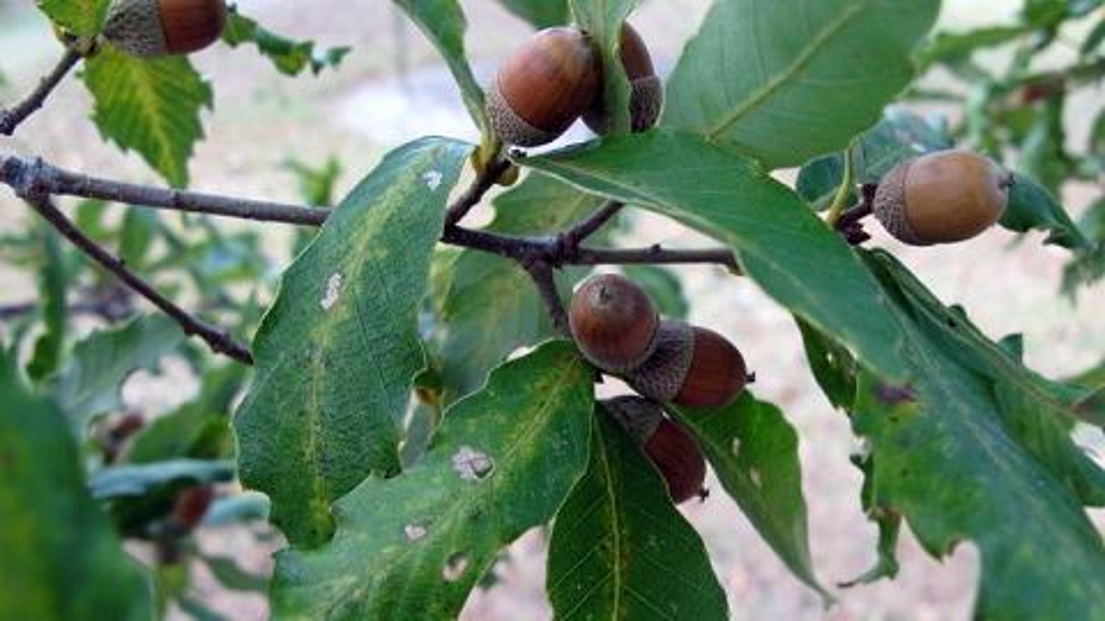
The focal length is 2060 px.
Which sits further from the lens, the thin stem seen at (139, 284) or the small green leaf seen at (346, 341)?
The thin stem
Does the acorn seen at (942, 198) lie beyond 12 cm of the camera? Yes or no?
Yes
Find the distance between the acorn cluster seen at (654, 371) and the camera.
30.4 cm
is the spot at (758, 477) further away than 20 cm from cam
Yes or no?
Yes
What's the length of the vector from the small green leaf seen at (346, 341) to the thin stem seen at (139, 284)?
7.7 cm
Guess how far the spot at (431, 217) is from the lens.
28.3 cm
Depth estimate for the spot at (995, 366), please.
28.4 cm
